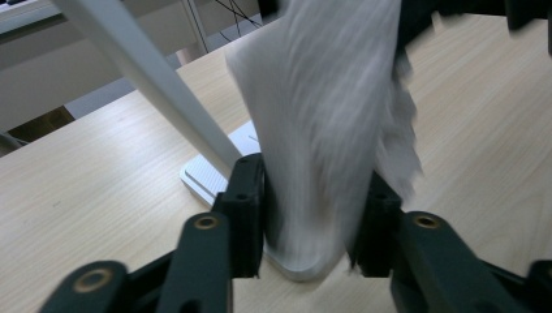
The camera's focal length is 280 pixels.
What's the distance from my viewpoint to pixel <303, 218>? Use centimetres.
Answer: 8.2 centimetres
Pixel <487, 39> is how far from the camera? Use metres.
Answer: 0.376 metres
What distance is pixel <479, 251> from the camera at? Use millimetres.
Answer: 185 millimetres
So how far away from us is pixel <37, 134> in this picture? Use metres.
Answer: 1.531 metres
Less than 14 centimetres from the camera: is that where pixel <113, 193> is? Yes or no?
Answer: no
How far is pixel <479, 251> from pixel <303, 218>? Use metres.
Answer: 0.169 metres
